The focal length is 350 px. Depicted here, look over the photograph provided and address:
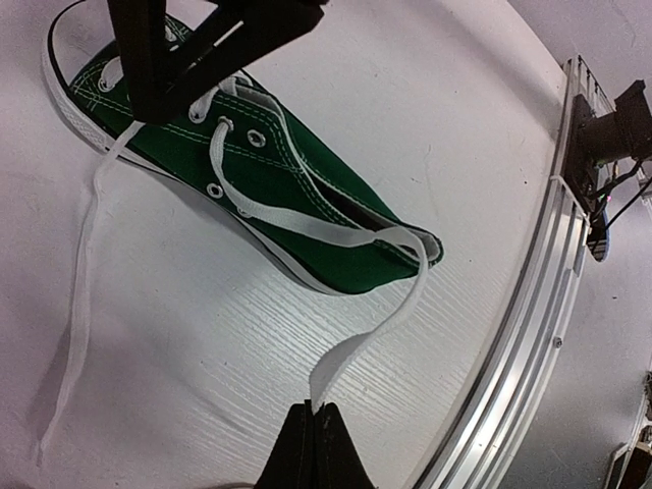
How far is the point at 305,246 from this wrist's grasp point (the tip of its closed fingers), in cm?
9.1

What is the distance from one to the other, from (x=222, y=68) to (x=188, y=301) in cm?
12.8

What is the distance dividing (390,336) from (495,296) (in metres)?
0.116

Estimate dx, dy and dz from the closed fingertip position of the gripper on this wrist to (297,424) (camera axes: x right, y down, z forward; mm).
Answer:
(-5, -6, -16)

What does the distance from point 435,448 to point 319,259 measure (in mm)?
191

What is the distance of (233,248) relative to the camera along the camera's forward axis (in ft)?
0.646

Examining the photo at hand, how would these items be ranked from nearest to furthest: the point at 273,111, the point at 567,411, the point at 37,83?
the point at 273,111 < the point at 37,83 < the point at 567,411

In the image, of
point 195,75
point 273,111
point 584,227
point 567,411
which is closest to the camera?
point 195,75

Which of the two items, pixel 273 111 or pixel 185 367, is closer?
pixel 273 111

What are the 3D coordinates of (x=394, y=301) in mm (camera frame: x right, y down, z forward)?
(53, 43, 233)

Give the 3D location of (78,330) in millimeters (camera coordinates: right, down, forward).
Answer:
(-132, 51, 156)

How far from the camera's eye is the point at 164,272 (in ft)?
0.591

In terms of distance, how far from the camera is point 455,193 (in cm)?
27.1

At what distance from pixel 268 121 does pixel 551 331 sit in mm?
324

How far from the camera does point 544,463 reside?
266 millimetres

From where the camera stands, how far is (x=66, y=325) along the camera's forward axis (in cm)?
15.3

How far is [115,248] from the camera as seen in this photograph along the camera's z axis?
17.1 centimetres

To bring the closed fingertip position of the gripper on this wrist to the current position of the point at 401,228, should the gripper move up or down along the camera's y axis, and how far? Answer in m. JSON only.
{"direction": "up", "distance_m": 0.056}

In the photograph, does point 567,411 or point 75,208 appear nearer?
point 75,208

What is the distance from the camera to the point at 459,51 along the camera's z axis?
309 mm

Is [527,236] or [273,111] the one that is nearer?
[273,111]

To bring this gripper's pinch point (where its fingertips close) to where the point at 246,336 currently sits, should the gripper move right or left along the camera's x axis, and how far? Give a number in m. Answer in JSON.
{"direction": "left", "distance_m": 0.041}

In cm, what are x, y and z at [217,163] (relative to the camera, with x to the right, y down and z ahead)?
(-4.4, -3.3, 14.7)

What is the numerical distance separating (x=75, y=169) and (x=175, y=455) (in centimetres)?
17.7

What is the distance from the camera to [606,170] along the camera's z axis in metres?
0.371

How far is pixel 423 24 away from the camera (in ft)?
0.966

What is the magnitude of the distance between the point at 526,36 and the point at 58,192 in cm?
57.9
